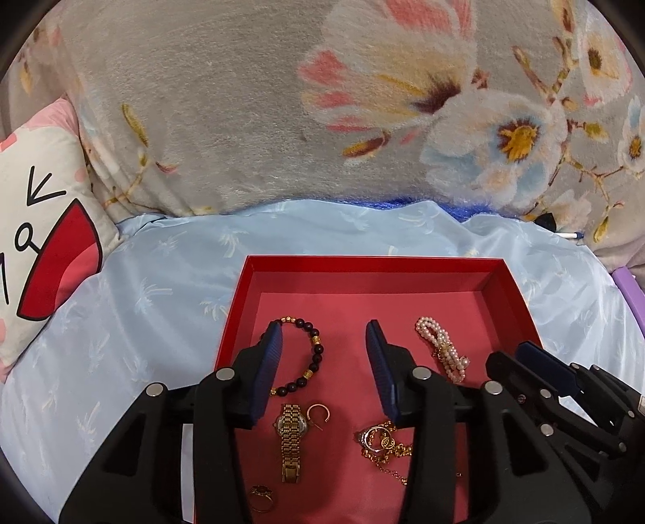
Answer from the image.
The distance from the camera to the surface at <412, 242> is twenty-six centimetres.
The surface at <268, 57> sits seventeen centimetres from the camera.
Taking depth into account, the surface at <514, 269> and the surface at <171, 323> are thirty-seven centimetres apart.
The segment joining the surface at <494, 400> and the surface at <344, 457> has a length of thirteen centimetres.
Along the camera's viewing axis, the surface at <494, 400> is six centimetres out.
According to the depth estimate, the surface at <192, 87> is nineteen centimetres from the camera.
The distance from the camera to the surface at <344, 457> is thirteen centimetres.
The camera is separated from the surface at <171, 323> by twenty centimetres.
